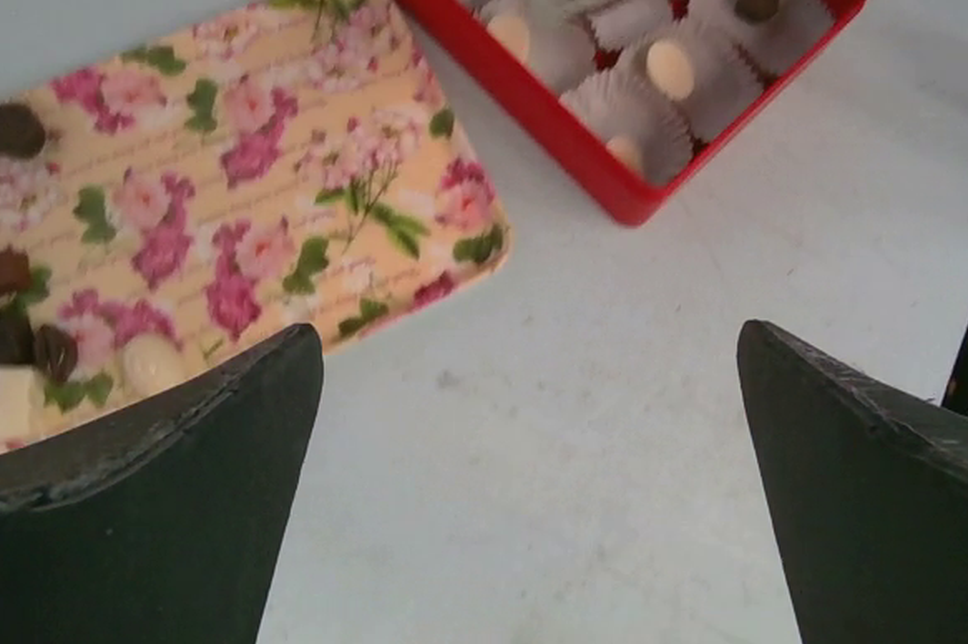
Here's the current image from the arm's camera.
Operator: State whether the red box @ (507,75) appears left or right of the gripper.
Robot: left
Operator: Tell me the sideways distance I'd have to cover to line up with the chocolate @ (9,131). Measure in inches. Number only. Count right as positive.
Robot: -11.7
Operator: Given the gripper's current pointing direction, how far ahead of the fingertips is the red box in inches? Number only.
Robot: 9.9
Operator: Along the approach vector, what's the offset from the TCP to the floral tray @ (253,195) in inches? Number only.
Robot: 8.1
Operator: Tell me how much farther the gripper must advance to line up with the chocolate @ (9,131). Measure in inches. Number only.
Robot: 8.9
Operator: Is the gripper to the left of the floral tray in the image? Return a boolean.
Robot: false
